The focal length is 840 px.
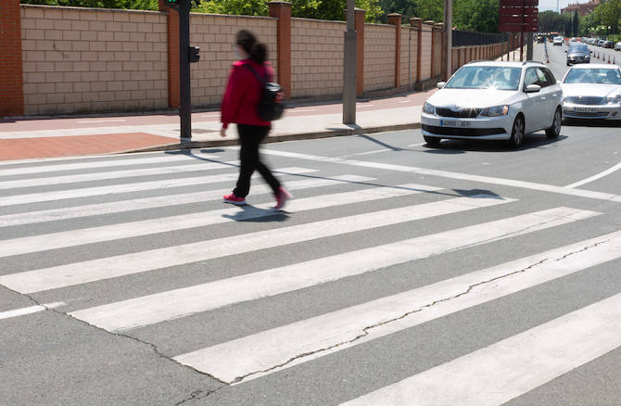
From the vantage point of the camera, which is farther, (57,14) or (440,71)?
(440,71)

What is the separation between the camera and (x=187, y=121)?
15.3 metres

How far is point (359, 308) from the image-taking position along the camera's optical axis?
5.76m

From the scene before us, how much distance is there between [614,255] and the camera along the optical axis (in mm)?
7368

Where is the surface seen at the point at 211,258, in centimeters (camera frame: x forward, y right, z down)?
(699, -81, 45)

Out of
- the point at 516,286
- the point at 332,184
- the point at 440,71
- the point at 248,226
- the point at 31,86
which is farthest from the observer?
the point at 440,71

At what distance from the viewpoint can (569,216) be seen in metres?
9.11

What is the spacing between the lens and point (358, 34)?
30.3 m

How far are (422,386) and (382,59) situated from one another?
29.2 meters

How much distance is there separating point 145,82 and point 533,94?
32.2 feet

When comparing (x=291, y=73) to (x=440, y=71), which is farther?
(x=440, y=71)

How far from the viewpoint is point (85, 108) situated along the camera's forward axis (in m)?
19.9

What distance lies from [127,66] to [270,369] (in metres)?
17.0

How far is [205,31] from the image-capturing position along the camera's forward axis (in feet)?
73.4

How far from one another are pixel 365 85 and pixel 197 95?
420 inches

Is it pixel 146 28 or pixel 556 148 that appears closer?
pixel 556 148

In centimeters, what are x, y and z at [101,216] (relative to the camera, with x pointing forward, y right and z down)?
(856, -210, 13)

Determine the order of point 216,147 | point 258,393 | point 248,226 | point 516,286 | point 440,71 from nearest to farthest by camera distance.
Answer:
point 258,393
point 516,286
point 248,226
point 216,147
point 440,71

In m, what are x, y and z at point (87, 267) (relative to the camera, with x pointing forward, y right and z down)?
(6.66, -1.73, 0.50)

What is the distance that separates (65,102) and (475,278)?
48.8 ft

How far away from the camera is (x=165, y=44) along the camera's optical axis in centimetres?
2134

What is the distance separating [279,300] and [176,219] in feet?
9.49

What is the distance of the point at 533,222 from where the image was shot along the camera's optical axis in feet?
28.8
